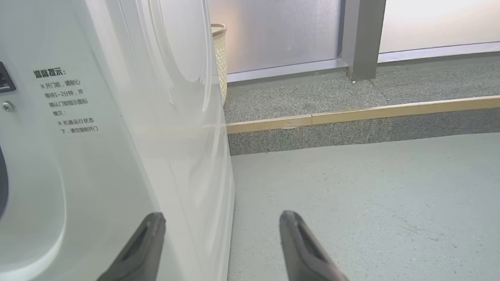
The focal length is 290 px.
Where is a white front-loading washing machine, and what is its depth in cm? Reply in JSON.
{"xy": [40, 64], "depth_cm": 18.6}
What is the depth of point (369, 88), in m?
0.95
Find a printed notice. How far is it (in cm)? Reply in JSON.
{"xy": [61, 88], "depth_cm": 19.5}
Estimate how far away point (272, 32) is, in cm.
105.5
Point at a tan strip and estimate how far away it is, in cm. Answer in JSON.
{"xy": [436, 107], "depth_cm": 82.8}
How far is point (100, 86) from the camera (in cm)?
19.3
